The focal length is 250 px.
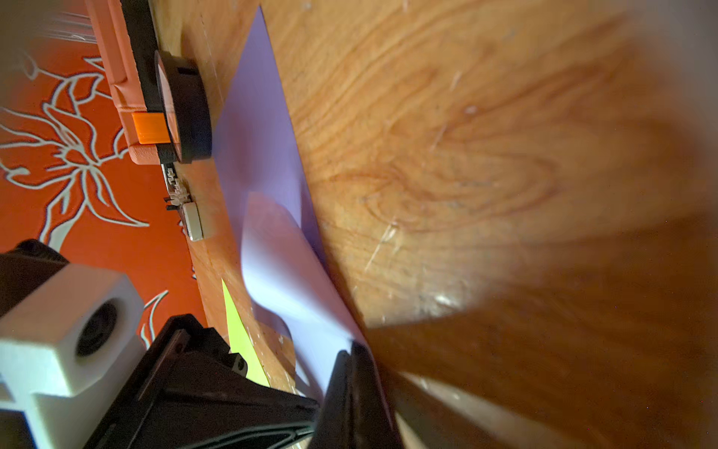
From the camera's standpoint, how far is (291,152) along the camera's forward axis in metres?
0.11

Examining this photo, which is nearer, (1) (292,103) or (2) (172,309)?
(1) (292,103)

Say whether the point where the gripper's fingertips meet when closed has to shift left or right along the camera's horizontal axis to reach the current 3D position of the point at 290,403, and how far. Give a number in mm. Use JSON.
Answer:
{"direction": "left", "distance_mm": 34}

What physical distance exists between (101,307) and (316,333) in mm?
84

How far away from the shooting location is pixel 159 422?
118 millimetres

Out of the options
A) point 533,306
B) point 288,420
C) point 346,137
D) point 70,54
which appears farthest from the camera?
point 70,54

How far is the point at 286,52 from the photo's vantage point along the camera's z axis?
95 millimetres

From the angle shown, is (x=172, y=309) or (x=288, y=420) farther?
(x=172, y=309)

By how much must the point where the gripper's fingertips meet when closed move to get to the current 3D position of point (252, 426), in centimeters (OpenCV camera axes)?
(-4.9, 4.3, 2.6)

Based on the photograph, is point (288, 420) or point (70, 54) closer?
point (288, 420)

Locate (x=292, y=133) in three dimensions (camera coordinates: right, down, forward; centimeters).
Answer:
(-2.4, -3.3, 10.3)

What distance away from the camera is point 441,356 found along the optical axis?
67mm

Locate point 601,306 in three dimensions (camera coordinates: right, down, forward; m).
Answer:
(0.040, 0.013, 0.040)

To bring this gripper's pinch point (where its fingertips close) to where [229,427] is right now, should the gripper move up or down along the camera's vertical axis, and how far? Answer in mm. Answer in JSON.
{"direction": "down", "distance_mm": 42}

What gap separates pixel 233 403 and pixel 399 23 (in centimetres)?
16.4

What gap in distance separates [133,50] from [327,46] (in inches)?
14.25

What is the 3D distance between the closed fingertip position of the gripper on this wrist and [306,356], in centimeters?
5.6

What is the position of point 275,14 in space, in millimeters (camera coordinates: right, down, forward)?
(-29, -73, 96)

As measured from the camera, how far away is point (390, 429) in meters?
0.06

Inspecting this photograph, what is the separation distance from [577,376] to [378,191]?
5.4cm

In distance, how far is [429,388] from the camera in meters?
0.07

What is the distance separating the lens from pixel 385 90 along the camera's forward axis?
0.06 m

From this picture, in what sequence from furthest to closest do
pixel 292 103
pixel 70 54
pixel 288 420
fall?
pixel 70 54
pixel 288 420
pixel 292 103

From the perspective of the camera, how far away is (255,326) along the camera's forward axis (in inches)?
8.99

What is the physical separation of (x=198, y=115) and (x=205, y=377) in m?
0.18

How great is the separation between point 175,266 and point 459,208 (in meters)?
0.80

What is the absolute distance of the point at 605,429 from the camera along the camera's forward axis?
0.139ft
